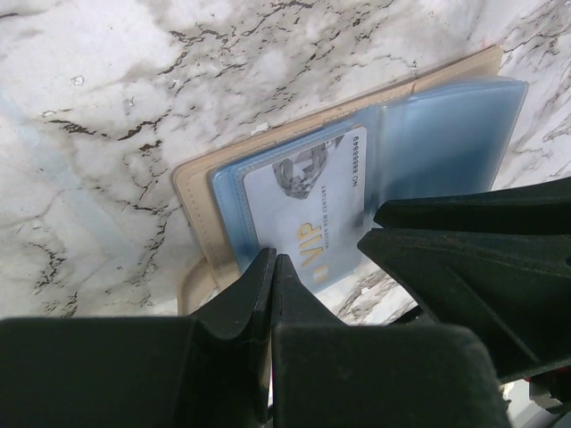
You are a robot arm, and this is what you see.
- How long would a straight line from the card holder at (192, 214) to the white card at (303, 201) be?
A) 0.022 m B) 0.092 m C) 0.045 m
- C) 0.045 m
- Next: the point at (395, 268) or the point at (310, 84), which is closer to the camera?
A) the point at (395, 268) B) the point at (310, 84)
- B) the point at (310, 84)
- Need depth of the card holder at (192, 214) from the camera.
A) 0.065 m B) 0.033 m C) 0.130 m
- C) 0.130 m
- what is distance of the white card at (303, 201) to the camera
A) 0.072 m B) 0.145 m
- B) 0.145 m
